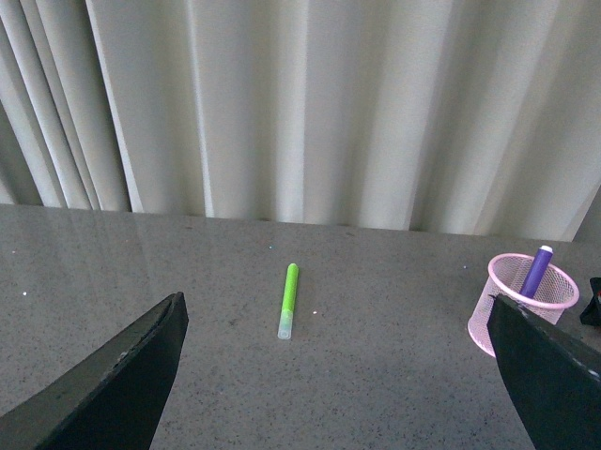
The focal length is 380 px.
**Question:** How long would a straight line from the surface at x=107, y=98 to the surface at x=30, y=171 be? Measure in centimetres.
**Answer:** 21.7 cm.

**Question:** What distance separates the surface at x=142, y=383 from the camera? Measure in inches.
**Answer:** 3.1 in.

